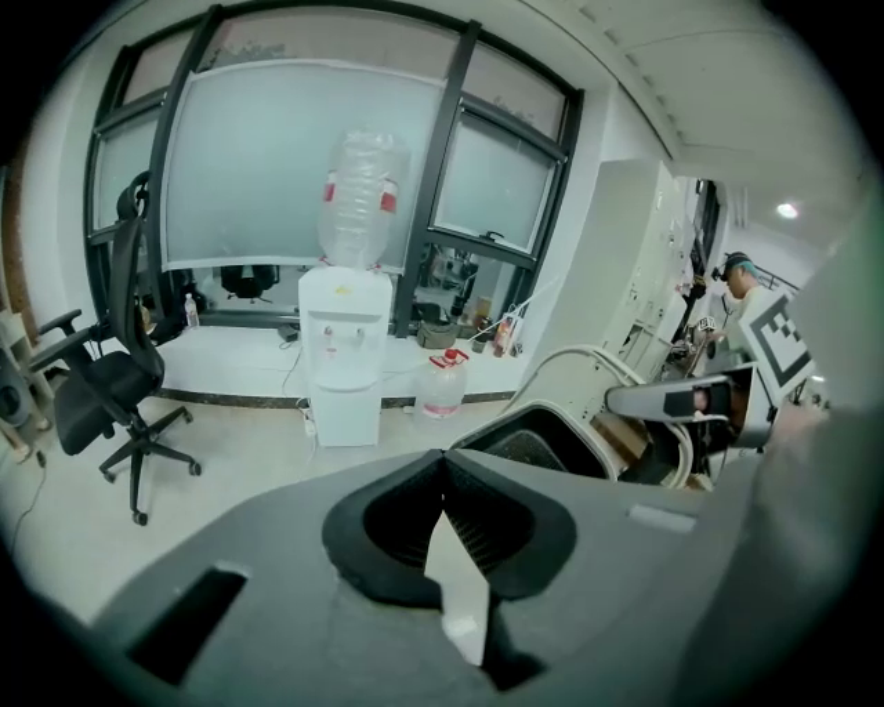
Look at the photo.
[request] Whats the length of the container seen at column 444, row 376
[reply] about 38.3cm
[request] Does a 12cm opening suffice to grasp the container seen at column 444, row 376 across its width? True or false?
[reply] false
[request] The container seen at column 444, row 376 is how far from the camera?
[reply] about 104.8cm
